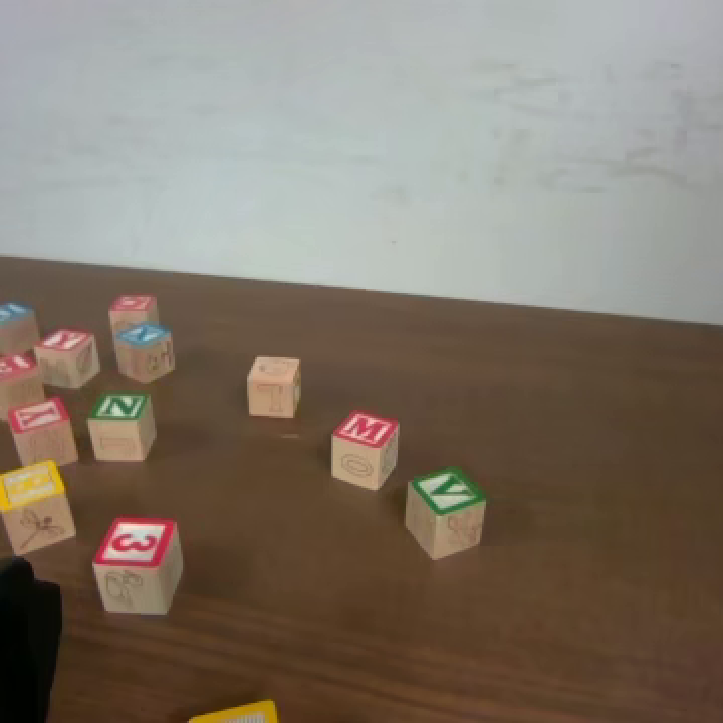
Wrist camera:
(1) Determine if the block at (139,553) is positioned left of the end effector.
Solution: yes
(2) Check: the cube at (442,495) lies to the left of the end effector?
Solution: no
(3) Distance the end effector must still advance to draw level with the block at (139,553)? Say it as you would aloud.
Solution: sixteen centimetres
